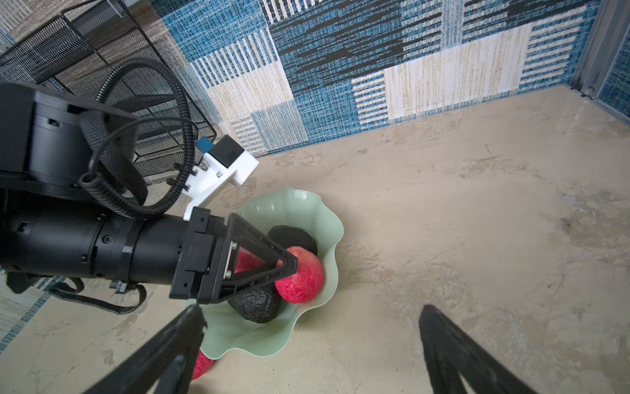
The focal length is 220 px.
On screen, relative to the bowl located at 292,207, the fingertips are lower.
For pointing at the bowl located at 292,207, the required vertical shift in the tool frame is down.
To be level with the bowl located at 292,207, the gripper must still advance 259 mm.
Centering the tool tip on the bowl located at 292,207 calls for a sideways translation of 29 mm left.
